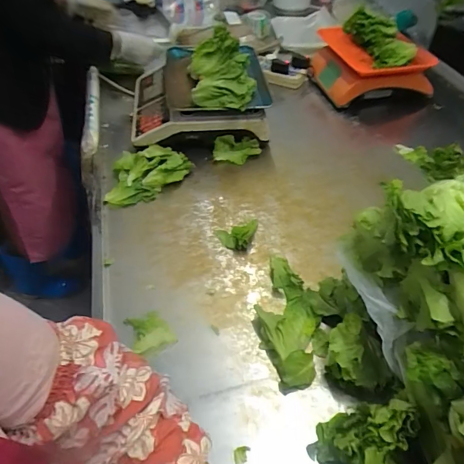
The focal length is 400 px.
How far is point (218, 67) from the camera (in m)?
0.823
